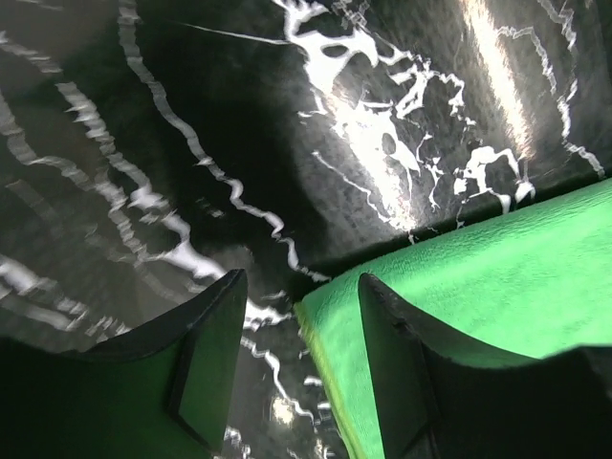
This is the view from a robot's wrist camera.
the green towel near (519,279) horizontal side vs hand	right
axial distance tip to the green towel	0.9 in
